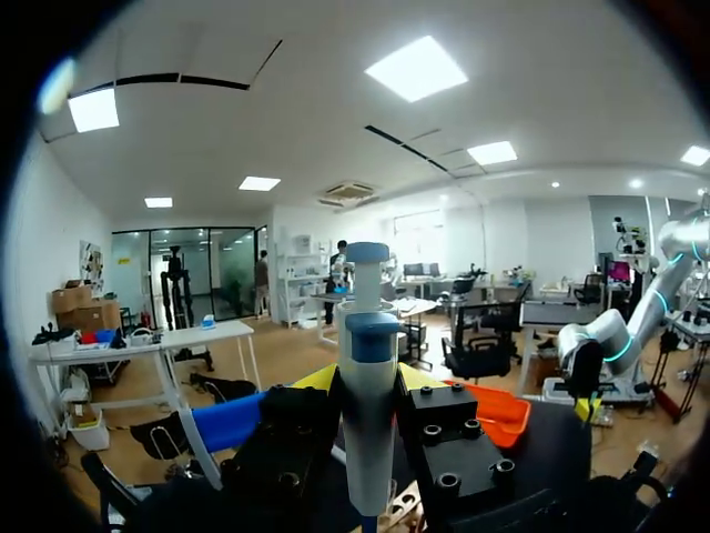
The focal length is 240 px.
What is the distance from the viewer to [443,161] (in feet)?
9.746

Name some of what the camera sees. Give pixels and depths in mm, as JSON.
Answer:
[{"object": "pipette", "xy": [367, 411], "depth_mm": 85}]

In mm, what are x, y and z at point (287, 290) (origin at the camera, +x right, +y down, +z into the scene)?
(-1569, 241, 4504)

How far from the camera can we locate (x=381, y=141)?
243.5 centimetres

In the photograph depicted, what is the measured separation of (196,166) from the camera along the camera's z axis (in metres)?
2.230

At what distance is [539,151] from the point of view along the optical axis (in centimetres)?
218.1

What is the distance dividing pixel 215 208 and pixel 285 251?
189.8cm

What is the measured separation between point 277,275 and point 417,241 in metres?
3.573

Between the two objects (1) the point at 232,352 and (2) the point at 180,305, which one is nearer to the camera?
(2) the point at 180,305

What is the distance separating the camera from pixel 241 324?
1821 mm

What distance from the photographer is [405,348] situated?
9.142 ft

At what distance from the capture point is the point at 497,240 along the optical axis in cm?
457.4

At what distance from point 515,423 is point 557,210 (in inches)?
196.83

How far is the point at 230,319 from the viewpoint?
503.7 centimetres

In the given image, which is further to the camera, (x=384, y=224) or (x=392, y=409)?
(x=384, y=224)

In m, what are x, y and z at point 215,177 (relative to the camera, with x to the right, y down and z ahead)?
(-2.247, -1.504, 2.741)

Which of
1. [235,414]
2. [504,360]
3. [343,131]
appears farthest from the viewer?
[343,131]

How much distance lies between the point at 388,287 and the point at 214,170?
111.77 inches
